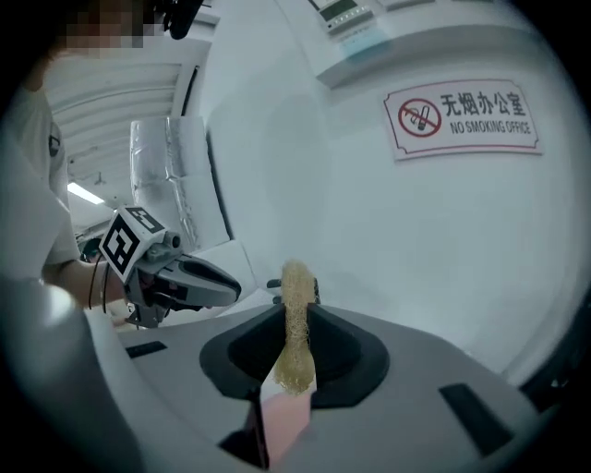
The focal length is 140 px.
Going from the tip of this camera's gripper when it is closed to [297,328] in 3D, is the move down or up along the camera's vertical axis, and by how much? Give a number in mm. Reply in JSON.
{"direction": "down", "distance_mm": 19}

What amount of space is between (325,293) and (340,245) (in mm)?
145

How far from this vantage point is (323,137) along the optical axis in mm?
239

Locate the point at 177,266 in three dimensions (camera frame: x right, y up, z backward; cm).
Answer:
(-15.9, -4.0, -15.1)

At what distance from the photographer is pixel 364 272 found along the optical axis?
0.26 metres

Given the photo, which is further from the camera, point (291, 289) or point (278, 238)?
point (278, 238)

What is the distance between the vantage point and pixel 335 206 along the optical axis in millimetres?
270

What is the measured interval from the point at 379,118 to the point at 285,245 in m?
0.36

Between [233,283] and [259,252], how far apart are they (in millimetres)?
332

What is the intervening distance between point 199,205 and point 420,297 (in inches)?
30.61

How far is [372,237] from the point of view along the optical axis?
0.768 feet

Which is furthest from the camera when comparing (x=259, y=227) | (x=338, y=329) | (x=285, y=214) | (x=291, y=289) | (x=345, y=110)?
(x=259, y=227)

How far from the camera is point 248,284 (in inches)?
23.34

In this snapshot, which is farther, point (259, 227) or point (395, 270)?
point (259, 227)

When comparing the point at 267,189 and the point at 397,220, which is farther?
the point at 267,189

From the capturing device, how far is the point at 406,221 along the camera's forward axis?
0.19 metres

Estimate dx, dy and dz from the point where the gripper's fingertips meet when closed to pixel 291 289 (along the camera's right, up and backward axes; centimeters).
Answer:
(0.3, 1.1, -0.2)

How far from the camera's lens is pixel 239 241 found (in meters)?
0.59

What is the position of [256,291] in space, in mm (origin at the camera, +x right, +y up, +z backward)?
(-172, -231, -556)

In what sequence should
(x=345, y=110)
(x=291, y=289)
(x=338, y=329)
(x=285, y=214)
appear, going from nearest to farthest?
(x=338, y=329), (x=291, y=289), (x=345, y=110), (x=285, y=214)

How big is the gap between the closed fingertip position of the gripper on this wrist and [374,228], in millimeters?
200

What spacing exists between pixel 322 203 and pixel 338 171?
0.240 ft

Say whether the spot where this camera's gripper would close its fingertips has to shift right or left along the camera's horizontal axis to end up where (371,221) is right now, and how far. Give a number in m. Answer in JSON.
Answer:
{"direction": "right", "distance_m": 0.139}

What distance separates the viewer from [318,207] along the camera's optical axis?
0.30m

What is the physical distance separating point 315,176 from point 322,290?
0.913 ft

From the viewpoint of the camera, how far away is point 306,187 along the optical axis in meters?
0.30

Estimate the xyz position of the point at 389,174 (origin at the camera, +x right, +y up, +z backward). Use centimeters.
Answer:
(14.6, 9.9, -18.7)
